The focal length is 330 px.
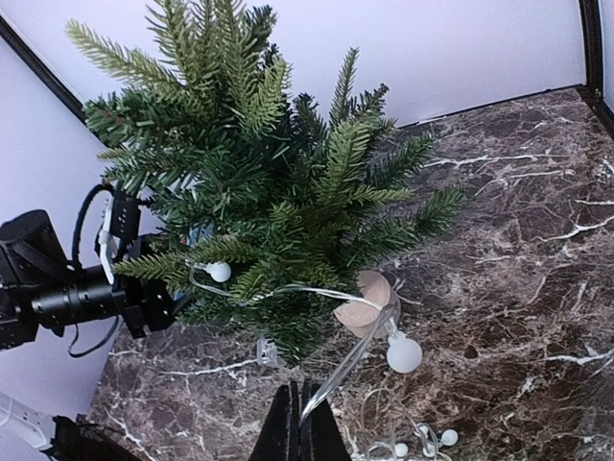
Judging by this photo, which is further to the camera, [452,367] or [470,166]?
[470,166]

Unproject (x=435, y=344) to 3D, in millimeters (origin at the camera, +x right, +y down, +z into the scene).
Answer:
(162, 134, 351)

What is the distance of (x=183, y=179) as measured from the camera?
0.206m

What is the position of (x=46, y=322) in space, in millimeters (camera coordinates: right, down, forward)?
(-261, 95, 263)

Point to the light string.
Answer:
[337, 376]

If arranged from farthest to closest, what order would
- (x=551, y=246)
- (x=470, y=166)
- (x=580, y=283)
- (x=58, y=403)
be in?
(x=58, y=403), (x=470, y=166), (x=551, y=246), (x=580, y=283)

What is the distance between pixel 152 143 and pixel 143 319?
182 millimetres

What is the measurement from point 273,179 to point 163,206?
0.080 meters

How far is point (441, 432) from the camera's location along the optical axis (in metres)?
0.282

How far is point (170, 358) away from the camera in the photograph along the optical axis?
580 mm

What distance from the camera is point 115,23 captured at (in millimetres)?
571

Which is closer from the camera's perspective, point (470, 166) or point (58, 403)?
point (470, 166)

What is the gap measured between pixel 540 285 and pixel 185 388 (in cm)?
56.6

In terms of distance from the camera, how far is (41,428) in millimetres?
380

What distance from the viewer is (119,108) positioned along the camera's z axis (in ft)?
0.528

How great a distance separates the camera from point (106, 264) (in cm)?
26.3

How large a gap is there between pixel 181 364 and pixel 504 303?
1.766 feet

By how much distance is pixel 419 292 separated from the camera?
1.330ft
